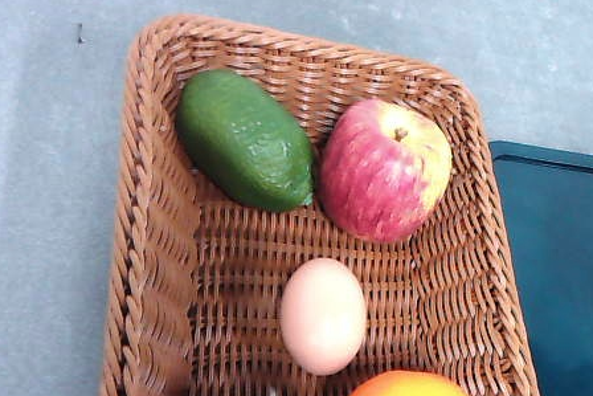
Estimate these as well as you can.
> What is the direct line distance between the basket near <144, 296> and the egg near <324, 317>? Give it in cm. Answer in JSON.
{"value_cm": 8.1}
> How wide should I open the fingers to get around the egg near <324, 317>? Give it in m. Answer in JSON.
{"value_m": 0.043}
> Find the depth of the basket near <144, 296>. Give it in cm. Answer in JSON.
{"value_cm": 25.5}
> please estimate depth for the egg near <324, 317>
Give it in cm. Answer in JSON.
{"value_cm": 29.1}
